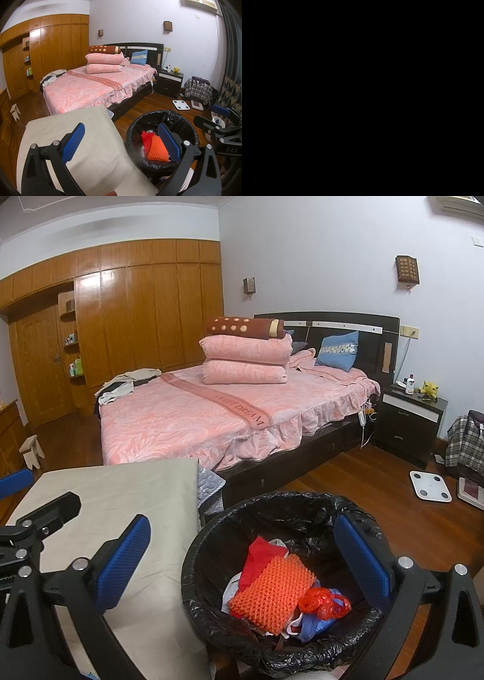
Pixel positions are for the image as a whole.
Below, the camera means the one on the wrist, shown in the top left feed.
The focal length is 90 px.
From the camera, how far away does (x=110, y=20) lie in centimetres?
216.1

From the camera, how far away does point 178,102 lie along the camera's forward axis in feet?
4.948

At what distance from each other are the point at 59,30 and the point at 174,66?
3.613 metres

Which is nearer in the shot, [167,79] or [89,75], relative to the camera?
[89,75]

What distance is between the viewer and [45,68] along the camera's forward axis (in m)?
2.132

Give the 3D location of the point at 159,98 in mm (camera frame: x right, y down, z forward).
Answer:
(723, -15, 1682)

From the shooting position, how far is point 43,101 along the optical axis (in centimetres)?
164.7

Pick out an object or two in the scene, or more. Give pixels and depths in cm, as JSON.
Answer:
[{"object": "black-lined bin", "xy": [131, 133], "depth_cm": 38.6}, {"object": "cloth-covered table", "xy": [101, 135], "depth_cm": 38.8}]

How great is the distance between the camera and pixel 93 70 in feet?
4.612

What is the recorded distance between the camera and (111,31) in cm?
232.1

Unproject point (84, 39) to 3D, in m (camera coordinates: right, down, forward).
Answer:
(-1.476, -2.340, 2.869)

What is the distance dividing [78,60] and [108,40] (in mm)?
1431

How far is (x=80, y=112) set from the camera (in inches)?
20.73

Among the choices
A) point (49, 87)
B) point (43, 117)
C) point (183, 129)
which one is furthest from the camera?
point (49, 87)

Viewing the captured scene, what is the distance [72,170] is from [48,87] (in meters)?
1.308

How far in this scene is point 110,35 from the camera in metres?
2.398

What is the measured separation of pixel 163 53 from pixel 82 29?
307.3 centimetres

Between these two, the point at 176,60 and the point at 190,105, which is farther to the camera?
the point at 176,60
